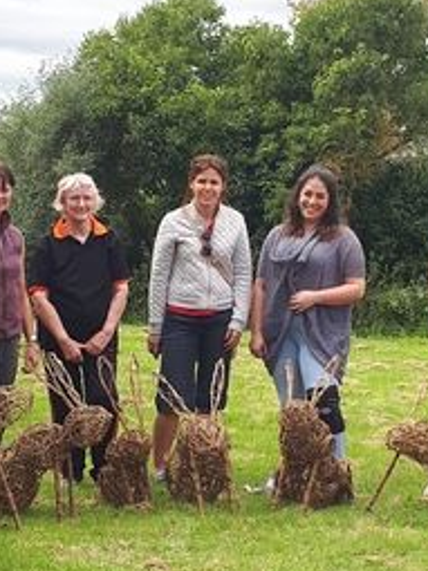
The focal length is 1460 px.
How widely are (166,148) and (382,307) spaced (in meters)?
6.99

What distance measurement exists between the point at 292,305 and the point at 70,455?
142cm

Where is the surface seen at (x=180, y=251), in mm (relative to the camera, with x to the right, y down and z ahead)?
(-180, -179, 7833)

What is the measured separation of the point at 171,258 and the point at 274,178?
1961cm

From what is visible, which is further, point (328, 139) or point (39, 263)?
point (328, 139)

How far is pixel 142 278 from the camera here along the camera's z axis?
89.7ft

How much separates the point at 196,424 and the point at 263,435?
3.16 metres

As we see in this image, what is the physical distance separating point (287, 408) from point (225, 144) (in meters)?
21.3

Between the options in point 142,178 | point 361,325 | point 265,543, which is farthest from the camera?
point 142,178

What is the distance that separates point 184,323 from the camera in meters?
7.91

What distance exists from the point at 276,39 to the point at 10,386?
22019 mm

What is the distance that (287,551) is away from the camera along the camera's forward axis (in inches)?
264

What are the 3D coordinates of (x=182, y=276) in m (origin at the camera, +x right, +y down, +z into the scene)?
(-0.17, -0.05, 7.85)

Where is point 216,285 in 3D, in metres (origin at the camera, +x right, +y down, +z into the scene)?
(0.01, 0.00, 7.85)

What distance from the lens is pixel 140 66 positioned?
96.8ft

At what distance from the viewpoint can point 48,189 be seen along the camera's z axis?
28.4 m

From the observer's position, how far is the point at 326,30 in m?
27.5

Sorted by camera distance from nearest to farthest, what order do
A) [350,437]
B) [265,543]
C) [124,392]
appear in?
[265,543] < [350,437] < [124,392]

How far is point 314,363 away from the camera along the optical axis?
7.80m

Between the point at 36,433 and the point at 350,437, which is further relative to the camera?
the point at 350,437

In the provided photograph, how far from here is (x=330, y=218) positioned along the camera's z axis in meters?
7.76

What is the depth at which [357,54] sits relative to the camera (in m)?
26.2
